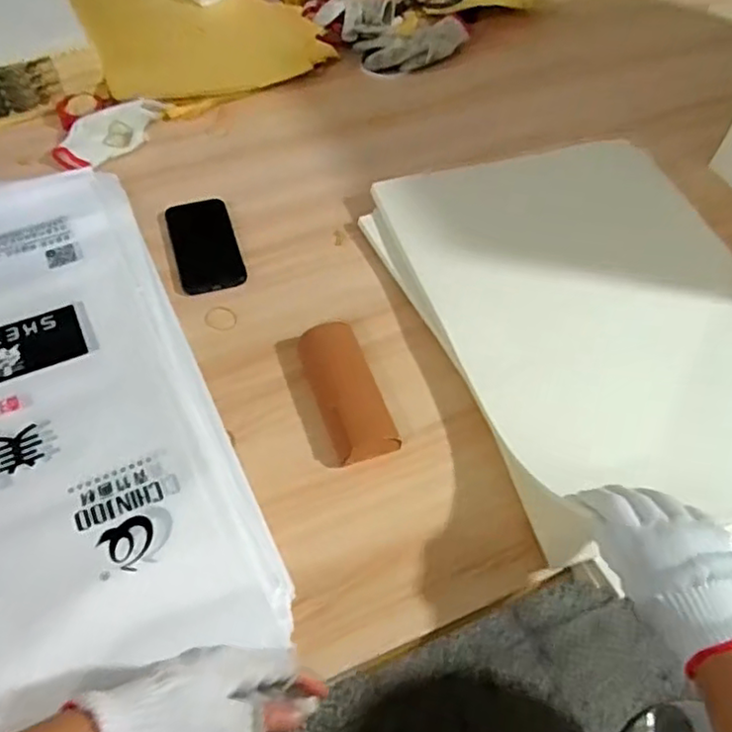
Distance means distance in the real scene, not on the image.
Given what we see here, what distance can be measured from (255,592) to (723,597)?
36.0 cm

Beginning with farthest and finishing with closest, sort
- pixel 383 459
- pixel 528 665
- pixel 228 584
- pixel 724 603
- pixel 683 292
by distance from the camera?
1. pixel 528 665
2. pixel 683 292
3. pixel 383 459
4. pixel 228 584
5. pixel 724 603

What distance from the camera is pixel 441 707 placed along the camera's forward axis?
1211 mm

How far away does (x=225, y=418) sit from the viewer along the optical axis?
665 mm

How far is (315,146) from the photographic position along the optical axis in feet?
2.948

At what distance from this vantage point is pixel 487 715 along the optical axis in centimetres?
121.3

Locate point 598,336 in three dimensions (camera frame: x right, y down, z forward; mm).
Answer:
(250, -31, 710)

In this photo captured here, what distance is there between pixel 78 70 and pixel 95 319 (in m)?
0.438

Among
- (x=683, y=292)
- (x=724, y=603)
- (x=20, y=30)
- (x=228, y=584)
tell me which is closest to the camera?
(x=724, y=603)

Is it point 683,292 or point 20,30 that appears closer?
point 683,292

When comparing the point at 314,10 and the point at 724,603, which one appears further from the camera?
the point at 314,10

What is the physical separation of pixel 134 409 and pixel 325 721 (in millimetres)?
866

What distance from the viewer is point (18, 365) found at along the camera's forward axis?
66.0cm

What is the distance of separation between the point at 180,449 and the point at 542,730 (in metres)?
0.990

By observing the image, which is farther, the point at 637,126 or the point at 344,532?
the point at 637,126

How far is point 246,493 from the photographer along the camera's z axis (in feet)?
1.992

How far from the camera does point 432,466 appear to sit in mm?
649

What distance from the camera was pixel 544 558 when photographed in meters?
0.590

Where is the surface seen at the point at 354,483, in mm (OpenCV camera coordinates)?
(-11, 115, 630)

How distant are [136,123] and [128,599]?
65.1cm

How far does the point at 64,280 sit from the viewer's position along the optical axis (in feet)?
2.380

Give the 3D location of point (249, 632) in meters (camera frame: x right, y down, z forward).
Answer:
(-0.098, 0.224, 0.534)

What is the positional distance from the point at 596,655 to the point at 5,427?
1.168m
